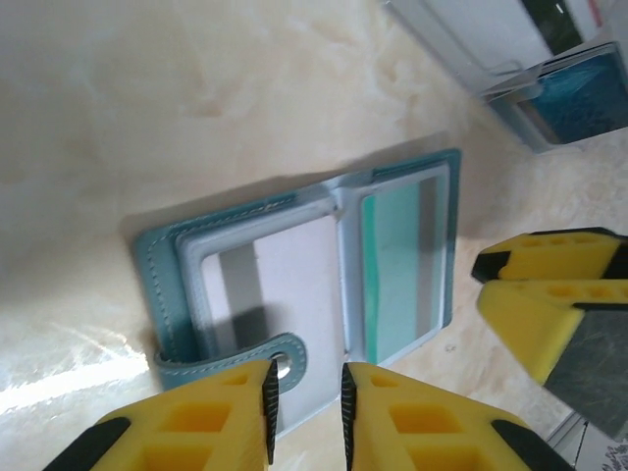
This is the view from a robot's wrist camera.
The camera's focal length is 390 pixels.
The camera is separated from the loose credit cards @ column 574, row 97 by 7.8 inches.
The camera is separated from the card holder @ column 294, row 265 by 5.6 inches.
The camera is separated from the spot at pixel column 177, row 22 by 4.3 inches.
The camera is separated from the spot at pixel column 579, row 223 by 14.9 inches.
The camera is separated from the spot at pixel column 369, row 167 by 6.7 inches.
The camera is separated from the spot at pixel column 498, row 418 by 2.5 inches.
